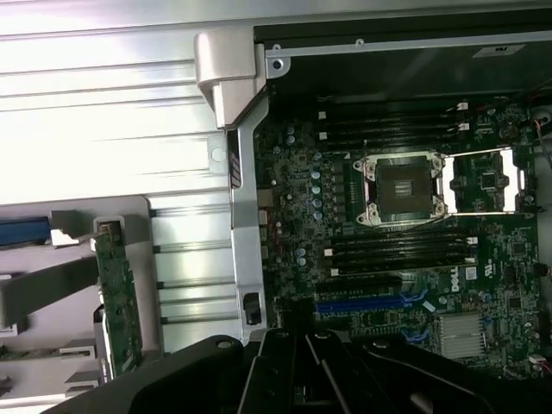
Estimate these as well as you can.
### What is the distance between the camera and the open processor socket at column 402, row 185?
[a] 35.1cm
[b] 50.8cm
a

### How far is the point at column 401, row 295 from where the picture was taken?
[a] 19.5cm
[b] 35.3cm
b

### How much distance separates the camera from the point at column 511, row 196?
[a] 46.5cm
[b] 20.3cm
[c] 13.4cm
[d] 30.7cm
d

